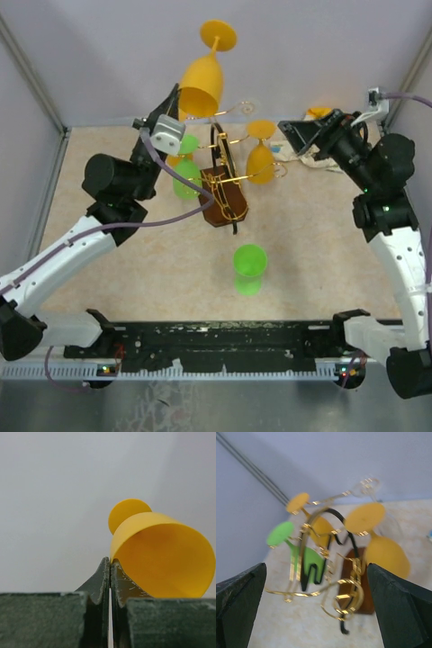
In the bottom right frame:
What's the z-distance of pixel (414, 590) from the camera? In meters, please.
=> 0.087 meters
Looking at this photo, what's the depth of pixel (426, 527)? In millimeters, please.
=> 520 millimeters
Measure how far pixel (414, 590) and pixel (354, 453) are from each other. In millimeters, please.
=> 588 millimeters
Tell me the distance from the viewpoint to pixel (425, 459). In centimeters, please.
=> 49.9 centimeters
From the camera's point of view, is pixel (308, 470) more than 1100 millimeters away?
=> Nope
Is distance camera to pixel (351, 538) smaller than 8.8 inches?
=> Nope
